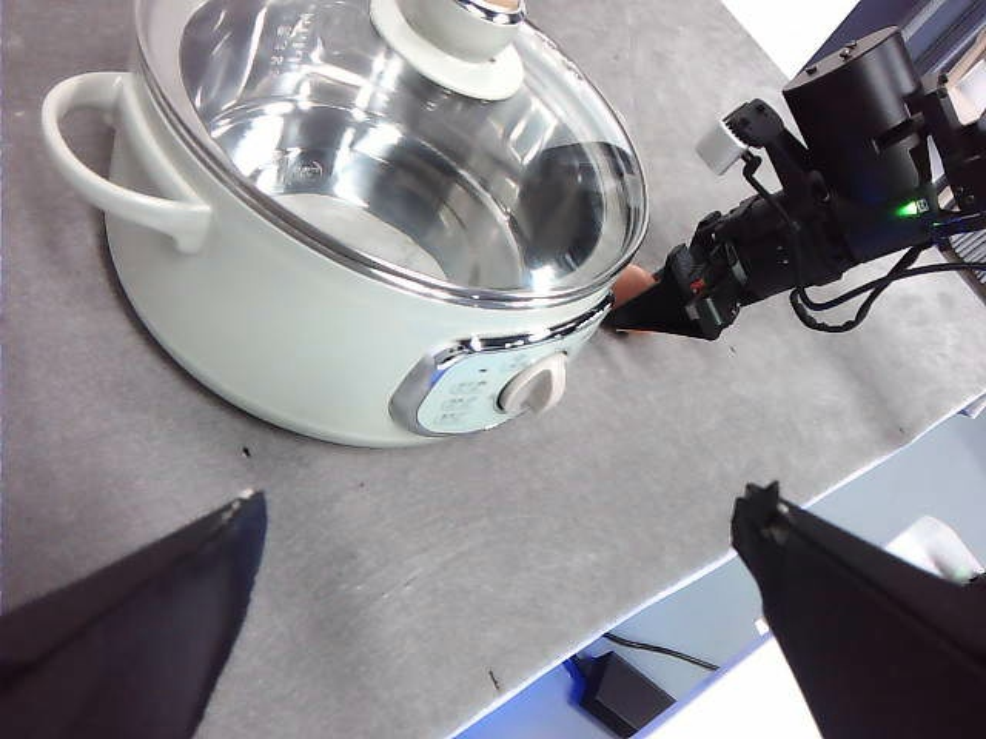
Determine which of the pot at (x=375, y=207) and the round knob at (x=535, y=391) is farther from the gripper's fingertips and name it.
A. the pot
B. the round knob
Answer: A. the pot
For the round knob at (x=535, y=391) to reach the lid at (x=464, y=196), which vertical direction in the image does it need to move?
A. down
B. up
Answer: B. up
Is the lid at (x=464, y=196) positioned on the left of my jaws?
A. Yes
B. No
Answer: A. Yes
